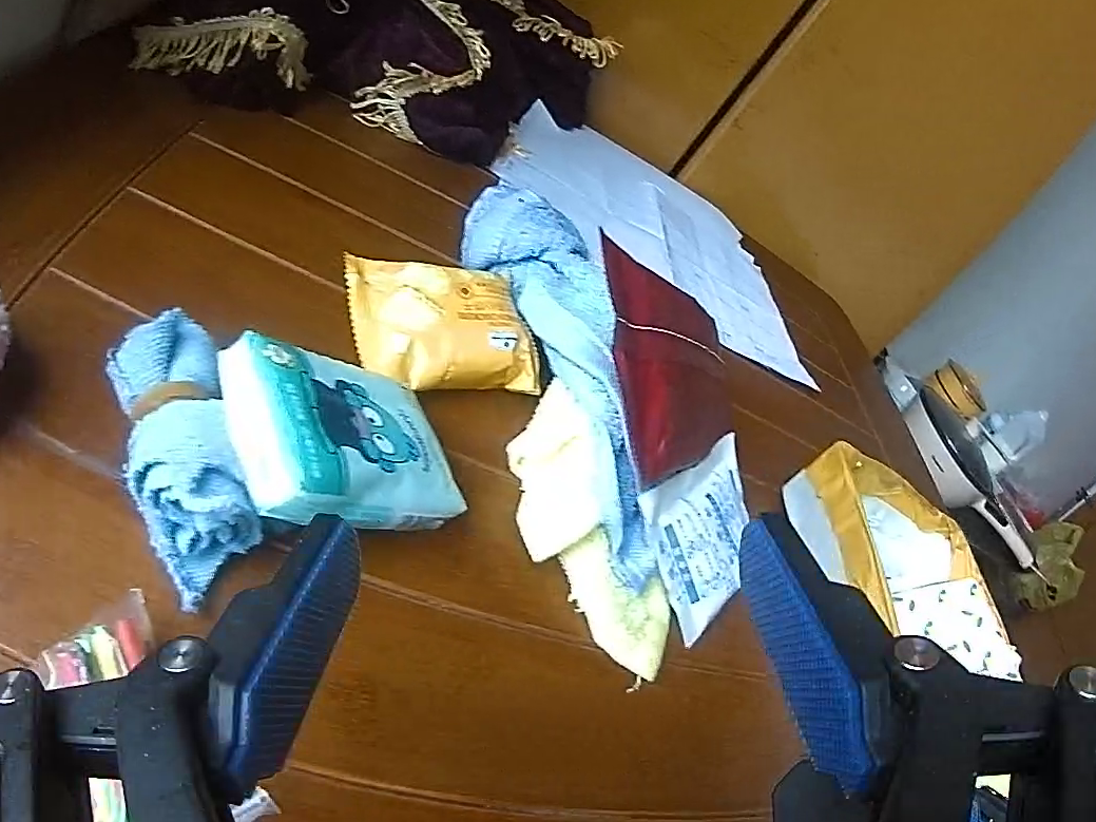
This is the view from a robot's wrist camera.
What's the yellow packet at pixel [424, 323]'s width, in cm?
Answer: 7.2 centimeters
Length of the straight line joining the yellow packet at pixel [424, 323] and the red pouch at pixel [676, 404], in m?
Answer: 0.100 meters
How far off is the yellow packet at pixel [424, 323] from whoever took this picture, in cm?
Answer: 24.8 centimeters
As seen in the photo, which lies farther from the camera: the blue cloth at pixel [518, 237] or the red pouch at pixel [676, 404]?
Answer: the blue cloth
